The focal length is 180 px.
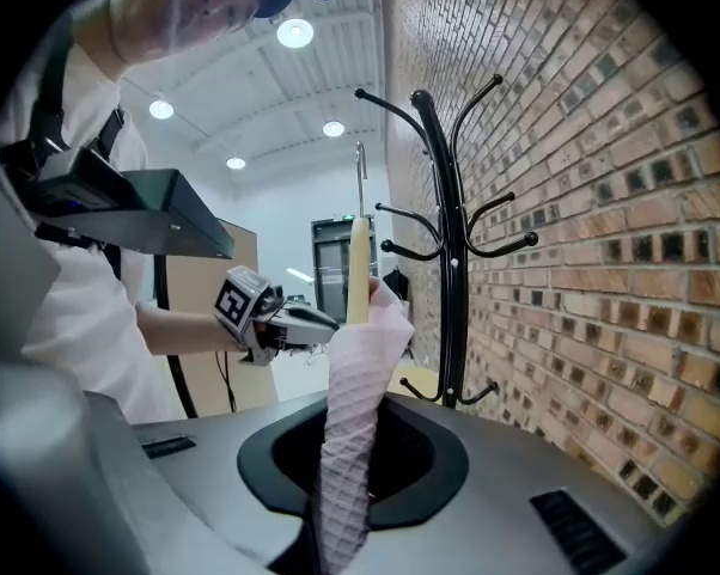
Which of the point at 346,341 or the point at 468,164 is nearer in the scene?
the point at 346,341

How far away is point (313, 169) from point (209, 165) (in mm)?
2598

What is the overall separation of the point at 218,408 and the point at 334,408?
1417 millimetres

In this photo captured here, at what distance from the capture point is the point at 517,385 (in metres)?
0.48

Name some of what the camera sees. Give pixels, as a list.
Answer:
- hanger [357,268]

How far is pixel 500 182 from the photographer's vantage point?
557 mm

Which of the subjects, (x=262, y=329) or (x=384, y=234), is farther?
(x=384, y=234)

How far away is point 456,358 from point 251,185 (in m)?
5.20

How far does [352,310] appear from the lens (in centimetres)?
10.1

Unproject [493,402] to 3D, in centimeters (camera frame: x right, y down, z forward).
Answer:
(60.7, 51.6, 62.3)

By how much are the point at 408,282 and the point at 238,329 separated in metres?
2.54

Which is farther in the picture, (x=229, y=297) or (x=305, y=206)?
(x=305, y=206)

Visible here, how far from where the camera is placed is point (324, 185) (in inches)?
142.62

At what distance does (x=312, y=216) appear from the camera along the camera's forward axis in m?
3.73

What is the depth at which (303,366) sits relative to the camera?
8.440 ft

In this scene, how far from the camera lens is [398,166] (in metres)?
2.35

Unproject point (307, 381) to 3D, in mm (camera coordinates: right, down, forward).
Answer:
(-687, 1242, 2164)

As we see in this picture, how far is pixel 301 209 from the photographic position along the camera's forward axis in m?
3.73
